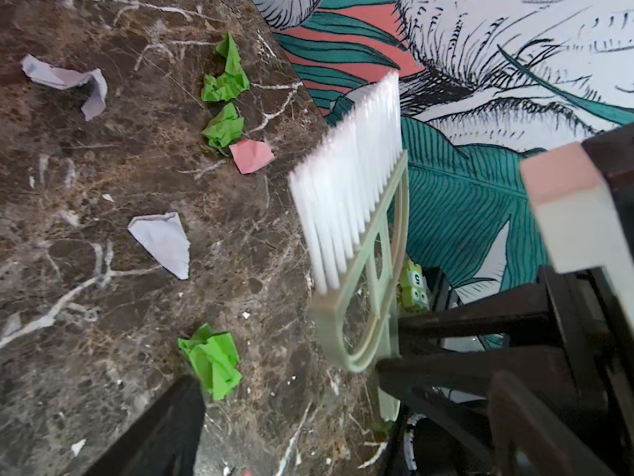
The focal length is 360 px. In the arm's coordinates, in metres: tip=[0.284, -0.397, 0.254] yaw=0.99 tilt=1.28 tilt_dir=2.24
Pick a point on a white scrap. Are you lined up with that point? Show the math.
White scrap: at (157, 232)
Going straight down, the gripper lands at: (55, 454)
Offset right in the image ≈ 0.010 m
Offset up in the image ≈ 0.147 m
Image right, in the arm's axes = (cos(yaw), sin(yaw)) = (cos(0.99), sin(0.99)) = (0.549, 0.836)
Image up, in the arm's axes = (-sin(yaw), cos(yaw)) = (-0.836, 0.549)
Move = offset right * image right + offset up * image up = 0.010 * (0.549, 0.836) + 0.147 * (-0.836, 0.549) = (-0.117, 0.089) m
Target = tip + move = (0.284, -0.397) + (-0.117, 0.089) = (0.167, -0.308) m
Length of the move = sqrt((-0.117)^2 + 0.089^2) = 0.147 m
Lined up (within 0.02 m)? 0.147 >= 0.02, so no
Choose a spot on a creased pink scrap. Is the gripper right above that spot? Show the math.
Creased pink scrap: at (251, 151)
Going straight down, the gripper lands at: (55, 454)
Offset right in the image ≈ 0.075 m
Offset up in the image ≈ 0.273 m
Image right, in the arm's axes = (cos(yaw), sin(yaw)) = (cos(0.99), sin(0.99)) = (0.549, 0.836)
Image up, in the arm's axes = (-sin(yaw), cos(yaw)) = (-0.836, 0.549)
Move = offset right * image right + offset up * image up = 0.075 * (0.549, 0.836) + 0.273 * (-0.836, 0.549) = (-0.187, 0.213) m
Target = tip + move = (0.284, -0.397) + (-0.187, 0.213) = (0.097, -0.184) m
Length of the move = sqrt((-0.187)^2 + 0.213^2) = 0.283 m
Lined up (within 0.02 m)? 0.283 >= 0.02, so no
